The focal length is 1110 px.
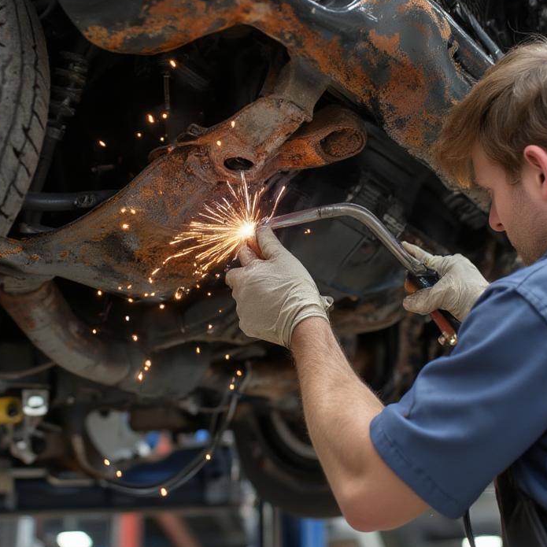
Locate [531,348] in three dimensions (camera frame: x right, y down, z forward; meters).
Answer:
(0.33, 0.10, 1.42)

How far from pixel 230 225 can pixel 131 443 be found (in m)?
1.55

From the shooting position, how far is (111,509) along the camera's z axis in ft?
14.7

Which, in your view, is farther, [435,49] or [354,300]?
[354,300]

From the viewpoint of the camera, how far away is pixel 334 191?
2.52 m

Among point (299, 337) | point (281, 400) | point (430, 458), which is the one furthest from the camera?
point (281, 400)

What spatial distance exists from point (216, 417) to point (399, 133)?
1431 mm

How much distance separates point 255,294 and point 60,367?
989mm

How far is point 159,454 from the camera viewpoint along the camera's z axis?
437 centimetres

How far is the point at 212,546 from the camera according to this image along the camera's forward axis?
15536mm

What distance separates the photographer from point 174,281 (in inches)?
95.8

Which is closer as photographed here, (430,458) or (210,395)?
(430,458)

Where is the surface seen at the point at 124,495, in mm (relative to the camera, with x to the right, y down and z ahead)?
(-602, 898, 4503)

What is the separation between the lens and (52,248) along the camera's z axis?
227cm

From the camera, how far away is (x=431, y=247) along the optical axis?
9.20 feet

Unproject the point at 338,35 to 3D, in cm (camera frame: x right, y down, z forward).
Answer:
(12, -43, 200)

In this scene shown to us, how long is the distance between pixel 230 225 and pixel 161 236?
0.15 metres

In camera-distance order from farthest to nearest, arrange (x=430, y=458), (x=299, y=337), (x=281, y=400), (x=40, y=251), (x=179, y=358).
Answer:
(x=281, y=400), (x=179, y=358), (x=40, y=251), (x=299, y=337), (x=430, y=458)

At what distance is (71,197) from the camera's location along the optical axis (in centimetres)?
226

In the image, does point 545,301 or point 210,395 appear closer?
point 545,301

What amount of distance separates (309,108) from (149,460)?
2.47 metres

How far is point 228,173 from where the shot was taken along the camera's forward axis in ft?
7.17

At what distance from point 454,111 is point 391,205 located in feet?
2.49
